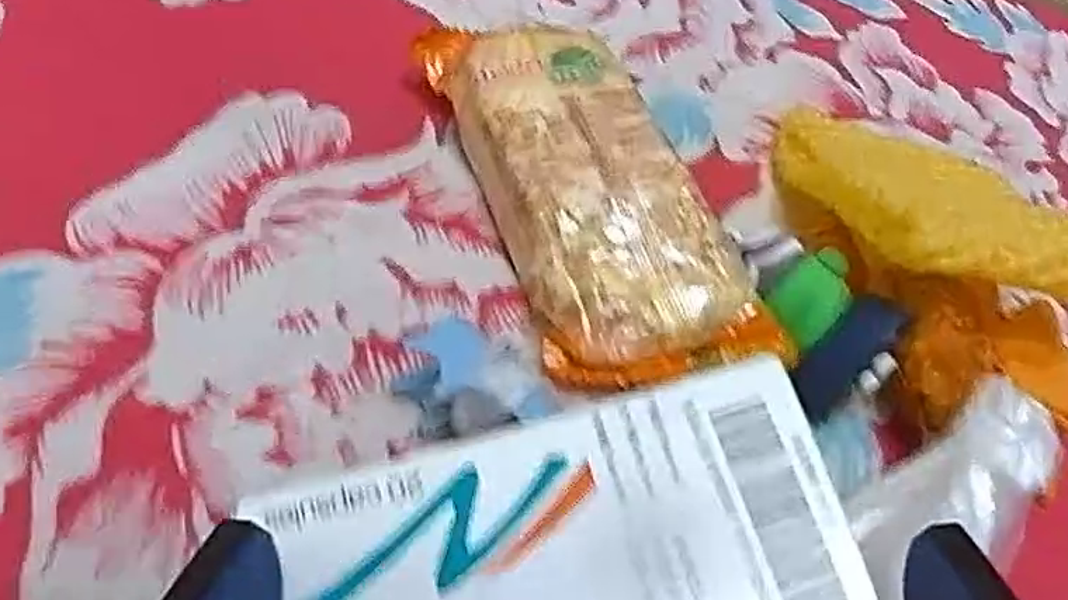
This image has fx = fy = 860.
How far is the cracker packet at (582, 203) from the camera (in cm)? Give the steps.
True size: about 4.4 cm
Endpoints: (501, 238), (684, 161)
Apparent size = sqrt((684 - 501)^2 + (238 - 161)^2) = 199 px
Distance from the camera = focal length * true size / apparent size = 860 * 4.4 / 199 = 19.0 cm
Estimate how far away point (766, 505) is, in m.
0.117
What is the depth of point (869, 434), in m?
0.190
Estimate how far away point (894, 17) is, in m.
0.318
